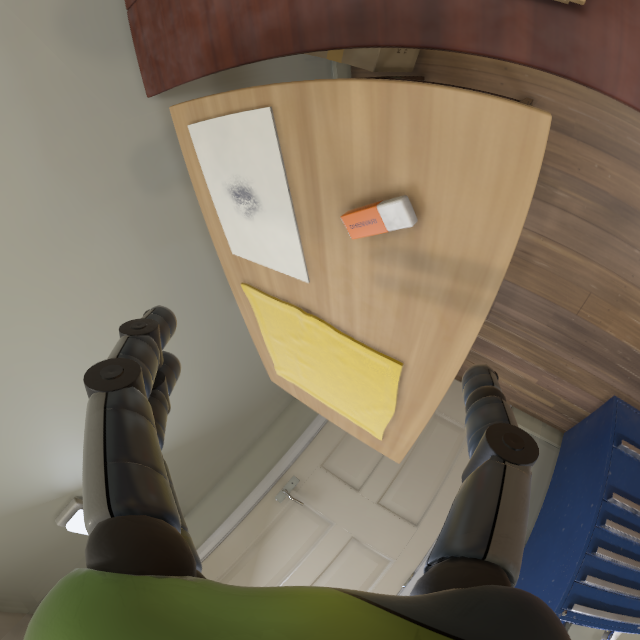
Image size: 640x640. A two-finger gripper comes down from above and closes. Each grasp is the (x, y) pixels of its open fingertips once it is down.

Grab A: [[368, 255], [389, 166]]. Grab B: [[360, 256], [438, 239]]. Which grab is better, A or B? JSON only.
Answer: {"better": "A", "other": "misses"}

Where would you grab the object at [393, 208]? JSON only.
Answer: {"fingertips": [[367, 190], [390, 240]]}

